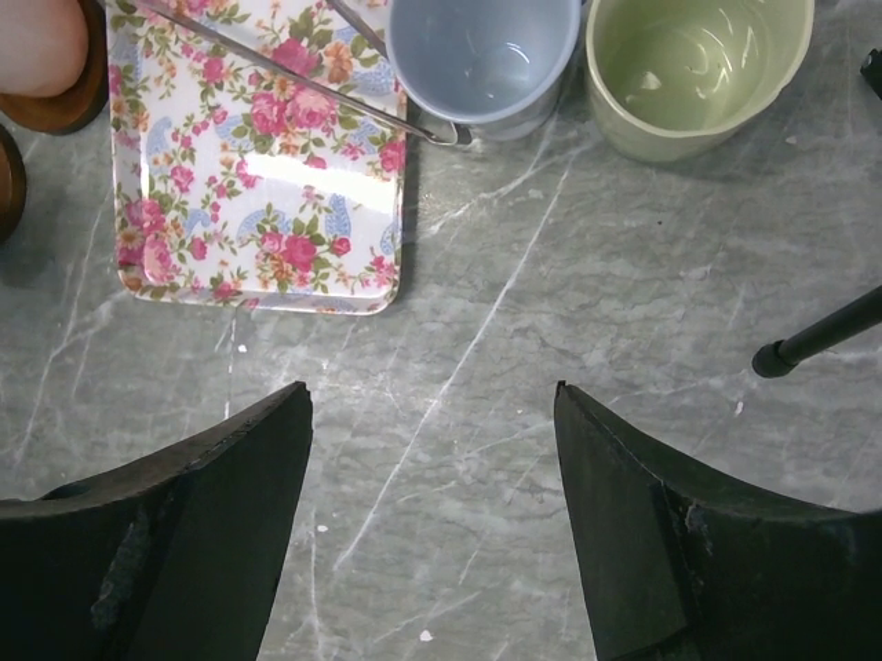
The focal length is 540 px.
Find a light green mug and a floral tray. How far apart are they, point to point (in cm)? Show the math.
Light green mug: pixel (684, 72), depth ≈ 30.1 cm
Floral tray: pixel (258, 189), depth ≈ 36.6 cm
Difference in the image plane ≈ 26.6 cm
Depth difference = 36.6 - 30.1 = 6.5 cm
Total distance = sqrt(difference in the image plane^2 + depth difference^2) = sqrt(26.6^2 + 6.5^2) = 27.4 cm
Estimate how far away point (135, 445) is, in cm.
42.3
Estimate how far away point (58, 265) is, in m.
0.418
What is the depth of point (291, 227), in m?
0.365
